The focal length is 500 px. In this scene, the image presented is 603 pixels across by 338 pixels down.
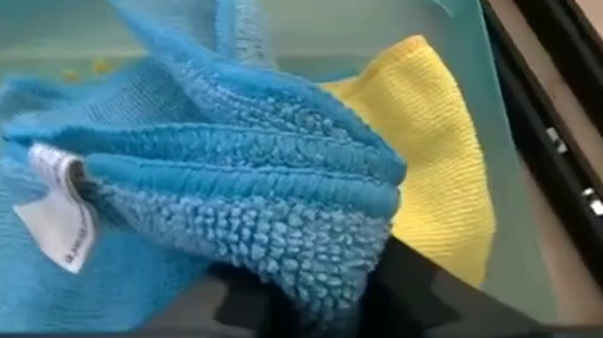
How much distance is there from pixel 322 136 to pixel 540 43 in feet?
0.890

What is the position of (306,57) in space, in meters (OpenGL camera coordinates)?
(0.003, 0.062, -0.274)

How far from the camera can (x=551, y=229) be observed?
27.4cm

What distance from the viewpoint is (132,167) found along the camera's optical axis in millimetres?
91

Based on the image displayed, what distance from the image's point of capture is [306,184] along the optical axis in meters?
0.079

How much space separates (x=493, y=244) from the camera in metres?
0.266

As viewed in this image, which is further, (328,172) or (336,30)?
(336,30)

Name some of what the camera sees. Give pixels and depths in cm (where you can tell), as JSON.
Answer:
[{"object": "blue towel", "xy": [211, 172], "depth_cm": 8.4}, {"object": "yellow towel", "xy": [433, 172]}]

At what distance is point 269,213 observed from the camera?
3.05 inches

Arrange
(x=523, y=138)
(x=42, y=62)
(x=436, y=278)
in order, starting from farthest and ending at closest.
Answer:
1. (x=523, y=138)
2. (x=42, y=62)
3. (x=436, y=278)

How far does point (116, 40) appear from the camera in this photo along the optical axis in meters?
0.253

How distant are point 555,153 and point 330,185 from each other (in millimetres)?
232

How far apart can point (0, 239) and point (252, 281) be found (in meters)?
0.138

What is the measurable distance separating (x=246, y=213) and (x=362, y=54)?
0.721ft

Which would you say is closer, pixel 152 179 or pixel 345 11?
pixel 152 179

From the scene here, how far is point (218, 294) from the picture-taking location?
2.66 inches

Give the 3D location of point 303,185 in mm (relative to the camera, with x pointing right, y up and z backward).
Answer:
(0, -3, -79)

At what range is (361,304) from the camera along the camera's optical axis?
8.4 centimetres
